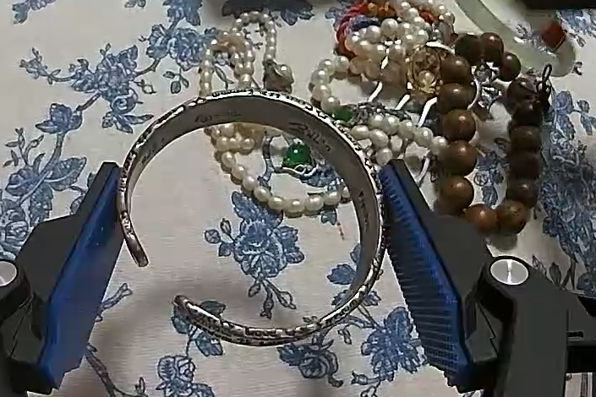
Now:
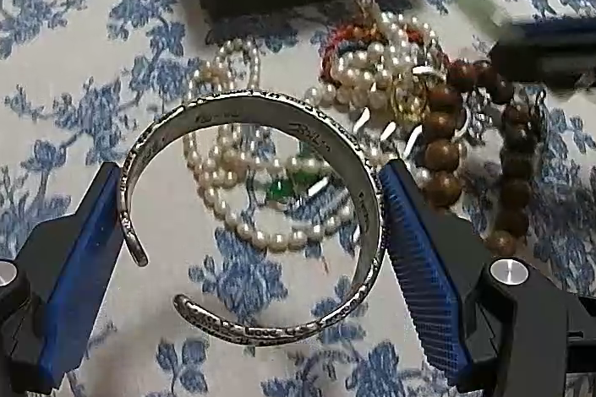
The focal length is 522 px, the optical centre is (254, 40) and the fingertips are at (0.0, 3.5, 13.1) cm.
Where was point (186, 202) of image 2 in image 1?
[200, 172]
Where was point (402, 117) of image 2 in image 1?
[415, 90]
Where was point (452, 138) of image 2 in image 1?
[466, 108]
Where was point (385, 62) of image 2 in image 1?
[399, 36]
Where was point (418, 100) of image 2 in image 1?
[430, 75]
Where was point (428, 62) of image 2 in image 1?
[439, 39]
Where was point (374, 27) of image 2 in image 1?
[387, 4]
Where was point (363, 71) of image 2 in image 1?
[376, 44]
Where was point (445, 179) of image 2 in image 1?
[462, 147]
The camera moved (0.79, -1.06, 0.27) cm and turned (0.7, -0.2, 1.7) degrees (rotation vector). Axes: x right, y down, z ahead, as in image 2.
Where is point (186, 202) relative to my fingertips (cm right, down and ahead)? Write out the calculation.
In image 1: (200, 172)
Lens distortion: too large to triangulate
Estimated depth ~ 18.2 cm
Right of the camera ~ -2.5 cm
Down from the camera ~ 5.9 cm
Offset = (right, down, depth) - fingertips = (-2.5, 5.9, 18.2) - (0.0, 3.5, 13.1) = (-2.5, 2.4, 5.1) cm
Would the fingertips close on that exact spot? no
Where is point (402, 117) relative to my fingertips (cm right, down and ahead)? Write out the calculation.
In image 1: (415, 90)
Lens distortion: too large to triangulate
Estimated depth ~ 20.9 cm
Right of the camera ~ 6.1 cm
Down from the camera ~ 3.2 cm
Offset = (right, down, depth) - fingertips = (6.1, 3.2, 20.9) - (0.0, 3.5, 13.1) = (6.1, -0.3, 7.8) cm
Would the fingertips close on that exact spot? no
